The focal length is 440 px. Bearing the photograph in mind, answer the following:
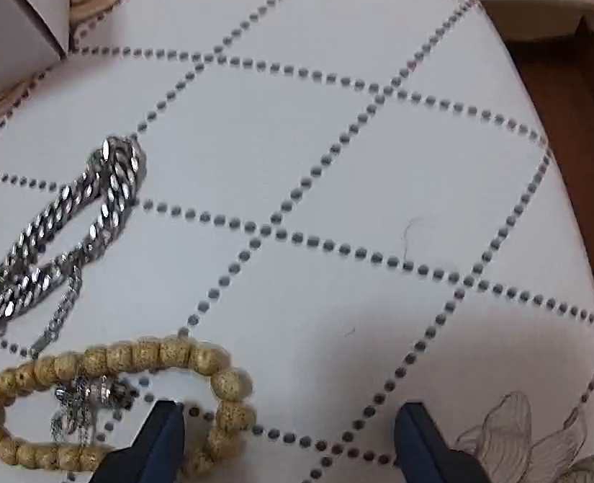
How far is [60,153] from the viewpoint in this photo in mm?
140

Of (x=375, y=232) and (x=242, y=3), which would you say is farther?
(x=242, y=3)

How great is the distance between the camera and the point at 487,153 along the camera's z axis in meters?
0.14

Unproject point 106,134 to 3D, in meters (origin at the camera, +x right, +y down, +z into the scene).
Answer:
(-0.065, -0.038, 0.140)

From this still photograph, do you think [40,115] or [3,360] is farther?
[40,115]

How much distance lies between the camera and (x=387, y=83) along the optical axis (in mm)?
142

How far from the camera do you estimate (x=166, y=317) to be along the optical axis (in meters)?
0.13

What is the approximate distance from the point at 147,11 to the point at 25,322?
125 mm

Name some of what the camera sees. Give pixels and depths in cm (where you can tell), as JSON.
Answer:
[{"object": "wooden bead bracelet", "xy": [62, 365]}, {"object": "table", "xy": [327, 154], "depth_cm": 13.6}, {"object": "silver chain", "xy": [62, 233]}]

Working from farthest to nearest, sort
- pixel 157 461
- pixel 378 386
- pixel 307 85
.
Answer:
pixel 307 85
pixel 378 386
pixel 157 461

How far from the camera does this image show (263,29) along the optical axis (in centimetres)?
14.8

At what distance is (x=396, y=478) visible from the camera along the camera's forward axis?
0.11 meters

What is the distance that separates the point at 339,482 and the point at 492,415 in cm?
5.1

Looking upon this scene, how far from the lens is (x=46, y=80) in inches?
5.80

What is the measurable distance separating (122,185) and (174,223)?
0.074 ft

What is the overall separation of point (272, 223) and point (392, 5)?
0.320 feet

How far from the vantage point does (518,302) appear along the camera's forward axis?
0.12m

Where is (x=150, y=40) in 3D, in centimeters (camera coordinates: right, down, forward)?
(-5.4, -7.7, 14.9)
